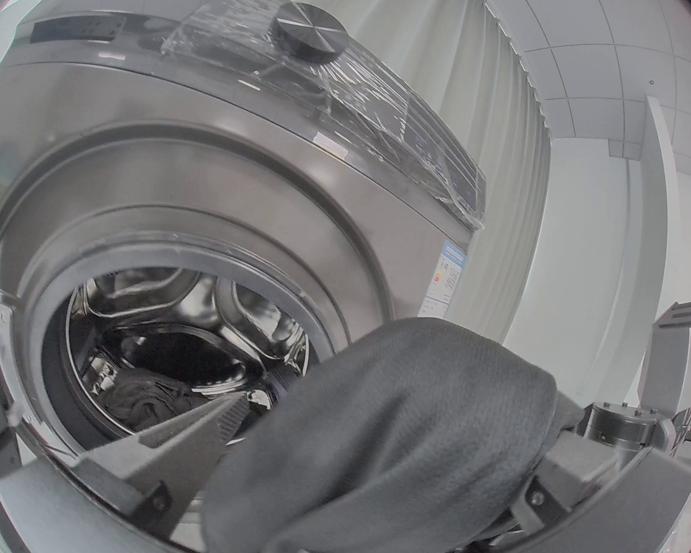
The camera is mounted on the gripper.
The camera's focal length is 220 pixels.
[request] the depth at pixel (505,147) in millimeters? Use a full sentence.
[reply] Pixel (505,147) is at a depth of 1053 millimeters.
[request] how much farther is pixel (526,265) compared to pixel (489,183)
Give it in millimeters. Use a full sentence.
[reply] Along the viewing axis, pixel (526,265) lies beyond pixel (489,183) by 673 millimeters.
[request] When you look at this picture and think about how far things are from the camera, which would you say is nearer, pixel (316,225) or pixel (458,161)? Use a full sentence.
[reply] Between pixel (316,225) and pixel (458,161), the one more in the foreground is pixel (316,225).
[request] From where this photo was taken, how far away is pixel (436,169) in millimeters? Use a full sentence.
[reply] The scene depth at pixel (436,169) is 210 millimeters.
